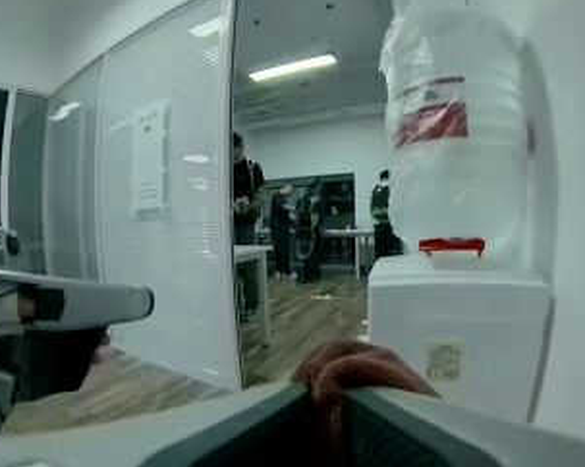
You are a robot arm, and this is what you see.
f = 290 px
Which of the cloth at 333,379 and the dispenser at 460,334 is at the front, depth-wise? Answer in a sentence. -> Of the cloth at 333,379 and the dispenser at 460,334, the camera is closer to the cloth.
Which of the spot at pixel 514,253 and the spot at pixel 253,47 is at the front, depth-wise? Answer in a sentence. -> Of the spot at pixel 514,253 and the spot at pixel 253,47, the camera is closer to the spot at pixel 514,253.
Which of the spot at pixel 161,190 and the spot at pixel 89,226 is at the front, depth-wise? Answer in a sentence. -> Of the spot at pixel 161,190 and the spot at pixel 89,226, the camera is closer to the spot at pixel 161,190.
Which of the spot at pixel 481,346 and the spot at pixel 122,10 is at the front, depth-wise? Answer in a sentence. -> Of the spot at pixel 481,346 and the spot at pixel 122,10, the camera is closer to the spot at pixel 481,346.
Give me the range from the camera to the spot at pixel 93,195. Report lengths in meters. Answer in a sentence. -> The distance from the camera to the spot at pixel 93,195 comes out to 2.08 metres.
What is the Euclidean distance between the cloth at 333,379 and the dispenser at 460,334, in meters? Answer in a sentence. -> The cloth at 333,379 and the dispenser at 460,334 sit about 0.37 metres from each other.
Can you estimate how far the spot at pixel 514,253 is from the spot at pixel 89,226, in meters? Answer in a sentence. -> A string stretched from the spot at pixel 89,226 to the spot at pixel 514,253 would measure 2.63 metres.
